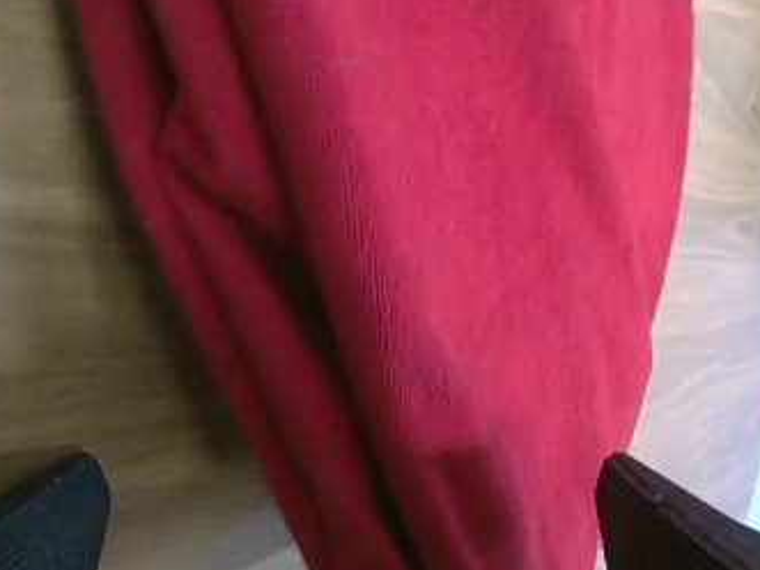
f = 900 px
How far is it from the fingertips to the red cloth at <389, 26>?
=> About 7.2 cm.
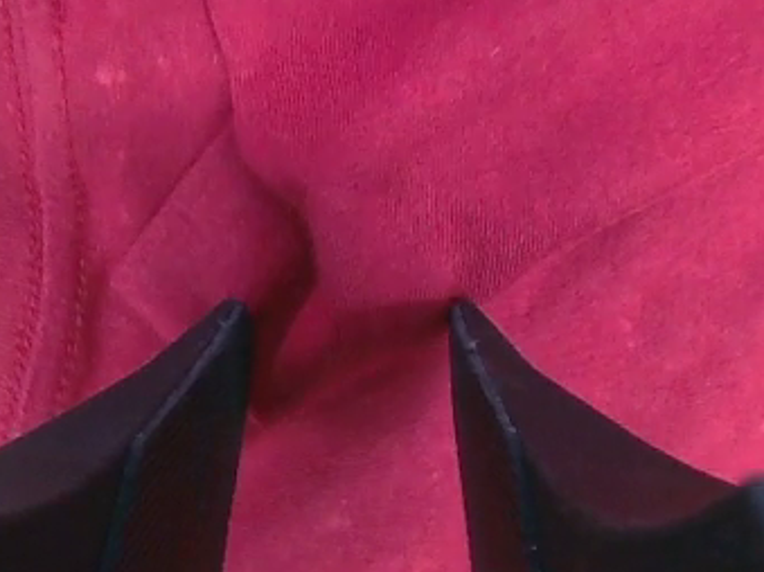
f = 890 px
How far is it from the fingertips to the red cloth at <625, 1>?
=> About 7.0 cm.
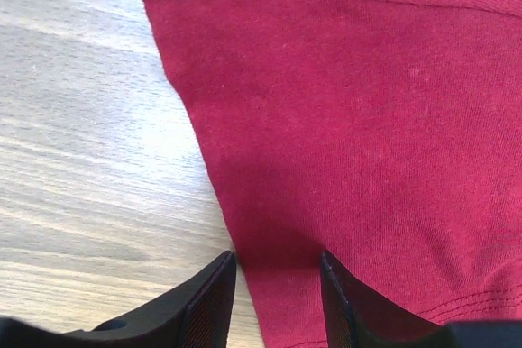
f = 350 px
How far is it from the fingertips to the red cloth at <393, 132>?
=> About 6.9 cm.
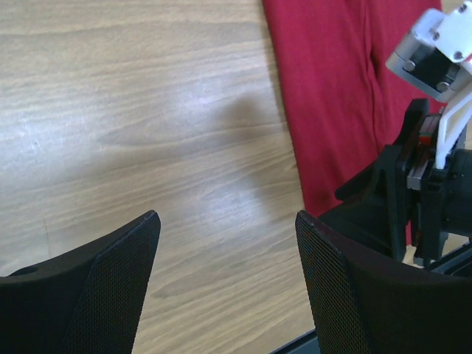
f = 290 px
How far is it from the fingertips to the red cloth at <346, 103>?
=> About 22.2 cm.
